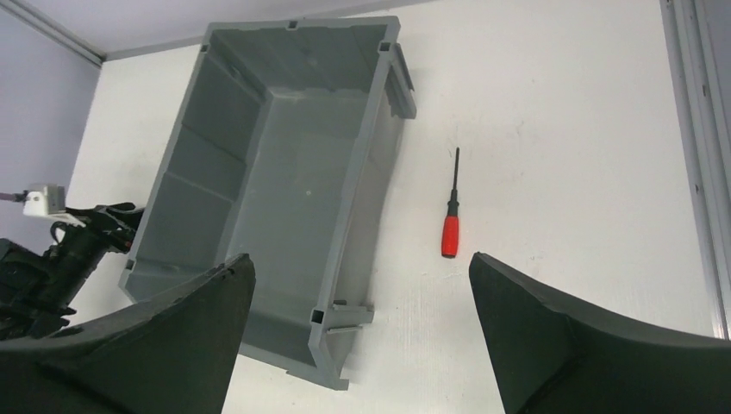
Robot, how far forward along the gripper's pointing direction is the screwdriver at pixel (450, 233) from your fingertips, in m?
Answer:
About 0.219 m along the axis.
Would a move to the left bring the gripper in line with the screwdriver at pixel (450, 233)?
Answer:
No.
